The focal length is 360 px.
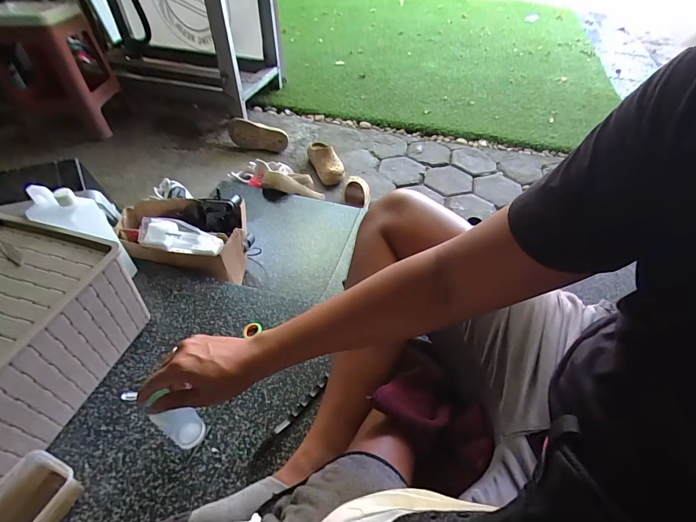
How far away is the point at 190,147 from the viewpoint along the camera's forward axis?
5.247 feet

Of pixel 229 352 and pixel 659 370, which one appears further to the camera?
pixel 229 352

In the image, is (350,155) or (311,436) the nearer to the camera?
(311,436)

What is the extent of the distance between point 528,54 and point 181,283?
2.441m

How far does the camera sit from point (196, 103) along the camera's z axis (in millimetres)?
1809

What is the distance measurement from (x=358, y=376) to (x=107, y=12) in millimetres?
2724

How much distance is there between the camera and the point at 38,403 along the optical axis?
491mm

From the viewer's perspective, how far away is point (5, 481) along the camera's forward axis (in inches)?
17.85

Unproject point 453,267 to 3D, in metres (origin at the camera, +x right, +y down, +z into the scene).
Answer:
(0.108, 0.007, 0.365)

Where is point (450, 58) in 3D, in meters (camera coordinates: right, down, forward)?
(0.622, -1.236, 2.171)

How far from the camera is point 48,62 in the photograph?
4.691 ft

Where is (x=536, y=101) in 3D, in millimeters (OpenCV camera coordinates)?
(971, -825, 1840)

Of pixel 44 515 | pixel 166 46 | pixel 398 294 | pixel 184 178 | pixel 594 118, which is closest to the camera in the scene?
pixel 398 294

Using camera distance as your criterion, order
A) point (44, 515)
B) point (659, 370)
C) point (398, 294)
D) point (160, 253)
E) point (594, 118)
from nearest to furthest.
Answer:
point (659, 370) < point (398, 294) < point (44, 515) < point (160, 253) < point (594, 118)

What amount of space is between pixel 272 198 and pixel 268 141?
556 millimetres

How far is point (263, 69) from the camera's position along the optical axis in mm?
2085

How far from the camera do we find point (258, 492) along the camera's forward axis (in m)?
0.443

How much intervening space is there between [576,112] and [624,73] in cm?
63.8

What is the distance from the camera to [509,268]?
0.342m

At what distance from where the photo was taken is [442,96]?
1.837m

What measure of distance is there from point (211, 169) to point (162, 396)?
119.7cm

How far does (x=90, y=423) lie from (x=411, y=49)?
8.201 ft

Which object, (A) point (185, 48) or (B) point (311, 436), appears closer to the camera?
(B) point (311, 436)
